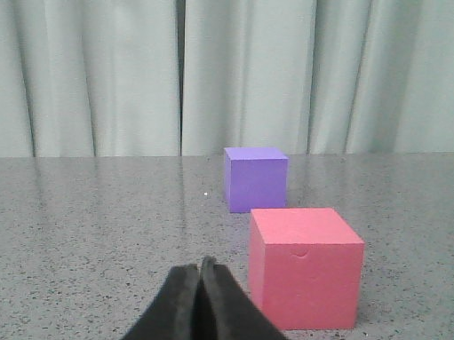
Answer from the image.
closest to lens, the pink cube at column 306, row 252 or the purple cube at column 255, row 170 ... The pink cube
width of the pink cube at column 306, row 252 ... 7.7 cm
